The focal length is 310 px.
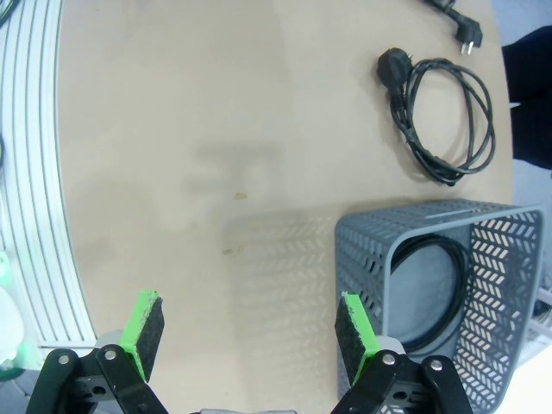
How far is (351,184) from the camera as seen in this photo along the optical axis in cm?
33.2

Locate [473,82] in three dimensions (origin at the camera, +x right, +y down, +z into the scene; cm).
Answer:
(26.8, -18.0, 34.2)

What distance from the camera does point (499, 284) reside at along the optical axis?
1.052 feet

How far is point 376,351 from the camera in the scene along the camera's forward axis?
0.298ft

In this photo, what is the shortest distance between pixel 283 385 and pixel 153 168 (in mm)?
302

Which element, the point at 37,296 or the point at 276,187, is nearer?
the point at 276,187

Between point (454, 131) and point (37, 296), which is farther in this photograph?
point (37, 296)

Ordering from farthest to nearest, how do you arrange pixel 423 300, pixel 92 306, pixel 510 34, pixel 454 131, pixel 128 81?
pixel 510 34 > pixel 423 300 > pixel 454 131 > pixel 92 306 > pixel 128 81

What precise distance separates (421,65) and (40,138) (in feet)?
1.793

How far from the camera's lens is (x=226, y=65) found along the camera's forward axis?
28.7 centimetres

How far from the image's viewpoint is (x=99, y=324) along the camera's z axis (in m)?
0.304

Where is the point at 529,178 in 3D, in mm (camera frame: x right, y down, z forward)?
(1593, -222, 1510)

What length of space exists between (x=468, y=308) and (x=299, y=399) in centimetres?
27.1

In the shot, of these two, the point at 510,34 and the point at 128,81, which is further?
the point at 510,34

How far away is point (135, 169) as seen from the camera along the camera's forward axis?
288 mm

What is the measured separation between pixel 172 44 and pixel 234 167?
144 mm

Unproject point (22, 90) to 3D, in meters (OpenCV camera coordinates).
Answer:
(-0.417, -0.204, 0.362)

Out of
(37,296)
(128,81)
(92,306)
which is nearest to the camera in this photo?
(128,81)

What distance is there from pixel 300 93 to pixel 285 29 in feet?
0.240

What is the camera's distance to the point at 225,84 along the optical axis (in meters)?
0.290

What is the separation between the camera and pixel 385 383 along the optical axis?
2.97 inches

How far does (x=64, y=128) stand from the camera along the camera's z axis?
0.265 metres

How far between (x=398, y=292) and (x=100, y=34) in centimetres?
45.6
